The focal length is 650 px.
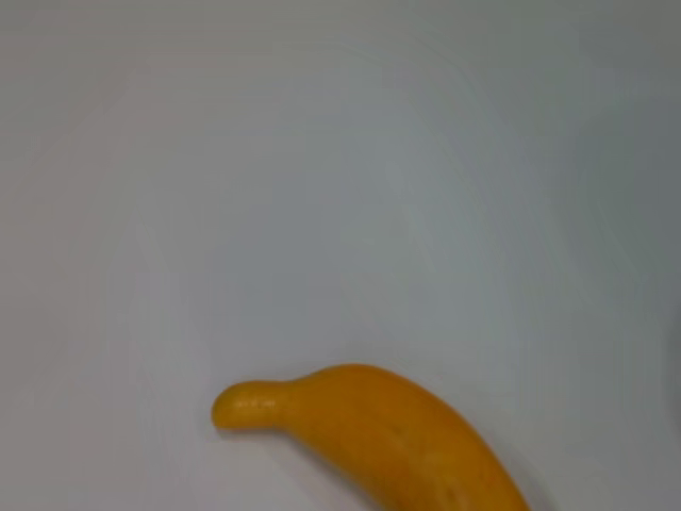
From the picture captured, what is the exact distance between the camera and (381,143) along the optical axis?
305 millimetres

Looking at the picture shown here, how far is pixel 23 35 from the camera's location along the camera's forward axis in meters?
0.363

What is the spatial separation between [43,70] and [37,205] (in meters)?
0.094

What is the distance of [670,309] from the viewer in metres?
0.252

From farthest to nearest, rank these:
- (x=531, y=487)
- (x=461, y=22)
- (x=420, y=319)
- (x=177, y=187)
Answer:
(x=461, y=22) → (x=177, y=187) → (x=420, y=319) → (x=531, y=487)

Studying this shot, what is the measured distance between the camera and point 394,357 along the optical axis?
0.243 m

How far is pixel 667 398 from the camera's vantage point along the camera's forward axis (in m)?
0.233

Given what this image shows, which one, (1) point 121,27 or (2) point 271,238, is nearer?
(2) point 271,238

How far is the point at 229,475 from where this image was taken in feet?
0.727

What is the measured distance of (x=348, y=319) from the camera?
0.252 m

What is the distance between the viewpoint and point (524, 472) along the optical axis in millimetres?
219

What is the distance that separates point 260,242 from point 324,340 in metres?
0.054

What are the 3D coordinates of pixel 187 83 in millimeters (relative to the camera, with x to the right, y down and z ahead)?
(-75, -90, 335)

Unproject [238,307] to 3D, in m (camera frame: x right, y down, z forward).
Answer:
(-0.038, 0.019, 0.258)

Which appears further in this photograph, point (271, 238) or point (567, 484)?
point (271, 238)

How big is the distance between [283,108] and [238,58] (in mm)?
49

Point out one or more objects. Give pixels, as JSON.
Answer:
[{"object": "banana", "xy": [372, 437]}]
